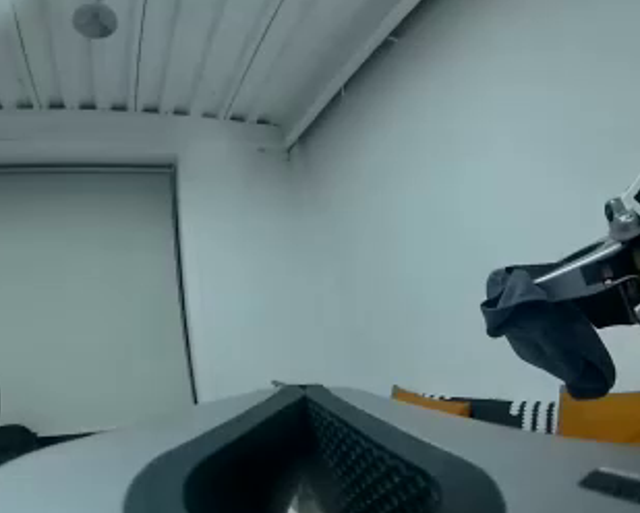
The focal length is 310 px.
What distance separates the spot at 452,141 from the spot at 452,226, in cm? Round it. That's roughly 48 cm.
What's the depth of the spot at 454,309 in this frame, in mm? It's roughly 1686 mm from the lens.
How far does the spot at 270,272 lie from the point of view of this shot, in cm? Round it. Roughly 251 cm.
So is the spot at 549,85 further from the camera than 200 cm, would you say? no
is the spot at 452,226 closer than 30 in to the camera no
